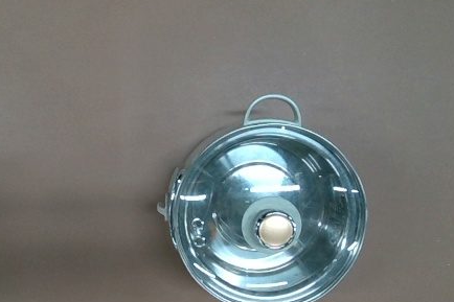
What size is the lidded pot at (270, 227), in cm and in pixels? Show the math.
Physical size ≈ 25.1 cm
Edge pixels: (200, 143), (333, 287)
Size in pixels = √((333 − 200)² + (287 − 143)²) = 196 px
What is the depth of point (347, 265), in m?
0.513
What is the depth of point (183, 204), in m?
0.531
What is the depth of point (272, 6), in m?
0.600
